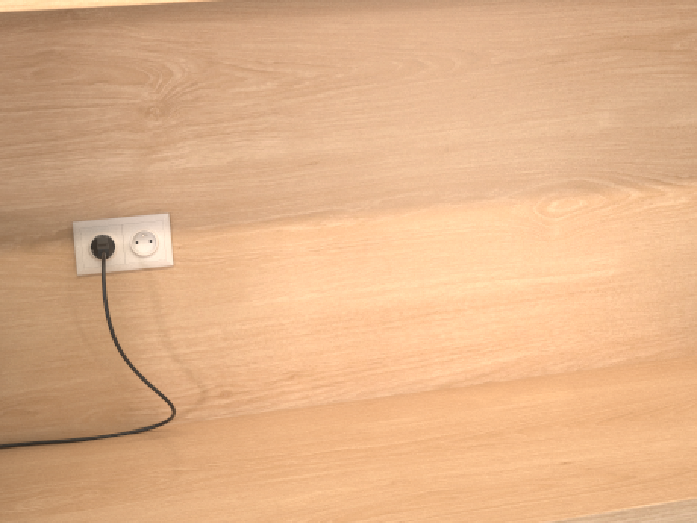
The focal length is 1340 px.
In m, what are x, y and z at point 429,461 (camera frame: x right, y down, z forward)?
(0.12, 0.28, 1.93)

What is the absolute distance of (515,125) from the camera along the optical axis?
2.20m

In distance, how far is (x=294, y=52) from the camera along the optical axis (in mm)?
2106

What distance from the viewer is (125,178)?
2.09 m

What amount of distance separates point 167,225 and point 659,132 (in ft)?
2.75

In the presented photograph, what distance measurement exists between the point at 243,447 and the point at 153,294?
0.93ft

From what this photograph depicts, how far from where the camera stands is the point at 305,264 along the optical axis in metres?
2.17

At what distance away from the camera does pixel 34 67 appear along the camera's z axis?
2033 millimetres

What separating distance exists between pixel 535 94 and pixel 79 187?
0.75 metres

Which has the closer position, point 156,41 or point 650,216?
point 156,41

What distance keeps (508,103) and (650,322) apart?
47cm

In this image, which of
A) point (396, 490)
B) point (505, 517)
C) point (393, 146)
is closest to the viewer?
point (505, 517)

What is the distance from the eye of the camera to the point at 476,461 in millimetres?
1912

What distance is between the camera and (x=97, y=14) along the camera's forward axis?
2036mm

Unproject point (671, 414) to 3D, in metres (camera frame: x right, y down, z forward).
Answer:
(0.50, 0.23, 2.04)

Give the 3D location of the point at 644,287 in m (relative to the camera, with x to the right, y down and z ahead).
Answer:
(0.51, 0.04, 2.30)

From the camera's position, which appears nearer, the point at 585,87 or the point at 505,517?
the point at 505,517

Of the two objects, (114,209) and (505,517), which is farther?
(114,209)

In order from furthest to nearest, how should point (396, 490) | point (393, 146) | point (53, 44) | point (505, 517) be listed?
1. point (393, 146)
2. point (53, 44)
3. point (396, 490)
4. point (505, 517)

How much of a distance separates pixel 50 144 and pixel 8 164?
68mm

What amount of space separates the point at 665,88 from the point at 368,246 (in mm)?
574

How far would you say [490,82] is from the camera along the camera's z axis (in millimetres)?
2177

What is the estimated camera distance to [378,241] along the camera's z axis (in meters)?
2.19
